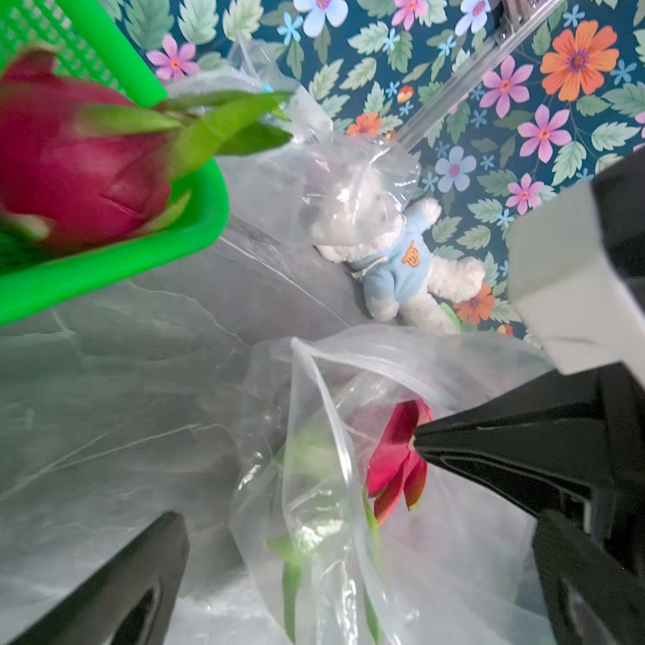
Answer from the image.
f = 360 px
The dragon fruit at [70, 159] is located 21 cm from the end effector's fingertips.
